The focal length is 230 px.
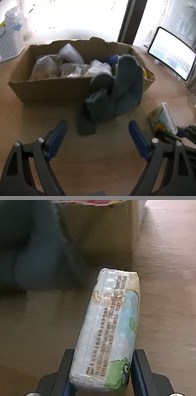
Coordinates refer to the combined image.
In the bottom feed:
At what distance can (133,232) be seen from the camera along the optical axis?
0.167m

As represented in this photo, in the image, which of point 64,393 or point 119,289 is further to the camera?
point 119,289

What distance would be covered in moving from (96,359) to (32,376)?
7.2 centimetres

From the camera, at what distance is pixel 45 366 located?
0.146m

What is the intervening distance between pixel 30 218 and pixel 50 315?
7.3 centimetres

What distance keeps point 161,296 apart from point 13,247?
115 millimetres

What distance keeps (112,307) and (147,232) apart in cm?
13.1

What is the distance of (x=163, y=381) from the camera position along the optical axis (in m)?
0.090

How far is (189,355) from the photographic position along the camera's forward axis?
0.133 meters

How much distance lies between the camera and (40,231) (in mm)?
146

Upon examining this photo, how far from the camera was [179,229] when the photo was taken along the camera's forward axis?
20.7 centimetres

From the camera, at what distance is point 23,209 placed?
5.59 inches

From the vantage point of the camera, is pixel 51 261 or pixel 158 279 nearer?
pixel 51 261

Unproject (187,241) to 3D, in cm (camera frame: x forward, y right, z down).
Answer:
(19.5, 8.2, -5.2)

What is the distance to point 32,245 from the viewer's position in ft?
0.503

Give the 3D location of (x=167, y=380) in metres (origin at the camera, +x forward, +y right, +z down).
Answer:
(0.090, 0.029, 0.035)

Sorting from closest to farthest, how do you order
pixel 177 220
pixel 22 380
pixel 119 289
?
1. pixel 119 289
2. pixel 22 380
3. pixel 177 220
